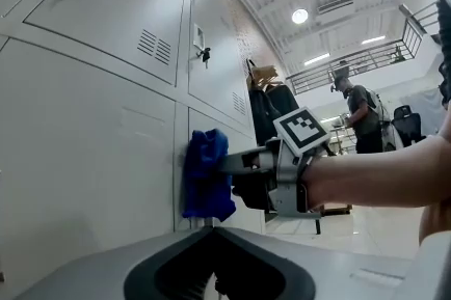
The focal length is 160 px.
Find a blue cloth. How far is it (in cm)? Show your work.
Location: (206, 187)
Edge pixels: (209, 216), (211, 130)
Size in the image = √((211 - 209)² + (216 - 130)²) = 86 px
True size ≈ 14.0 cm
Distance = focal length × true size / size in the image = 160 × 14.0 / 86 = 26.0 cm
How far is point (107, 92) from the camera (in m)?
0.17
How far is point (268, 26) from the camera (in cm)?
357.5
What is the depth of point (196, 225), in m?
0.24
